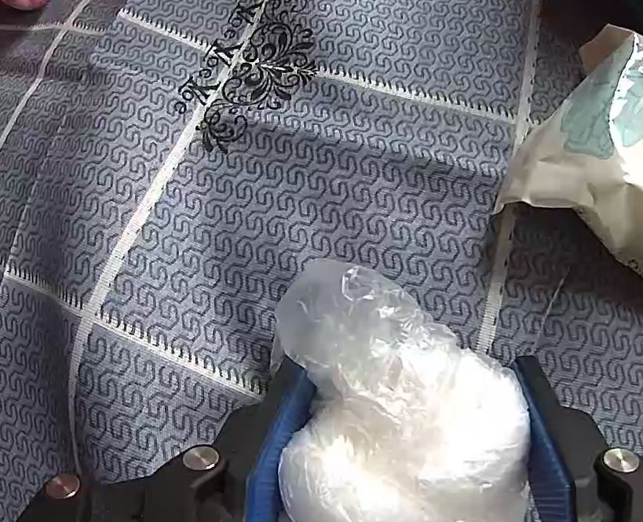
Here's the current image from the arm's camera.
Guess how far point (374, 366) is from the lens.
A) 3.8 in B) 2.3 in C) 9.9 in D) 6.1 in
A
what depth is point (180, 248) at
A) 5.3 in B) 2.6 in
A
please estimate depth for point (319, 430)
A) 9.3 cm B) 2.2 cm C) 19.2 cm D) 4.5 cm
A
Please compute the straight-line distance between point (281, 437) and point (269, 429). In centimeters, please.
0.3 cm
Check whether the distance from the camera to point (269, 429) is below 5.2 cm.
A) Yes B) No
B
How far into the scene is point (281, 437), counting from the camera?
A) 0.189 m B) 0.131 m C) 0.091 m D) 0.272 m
C
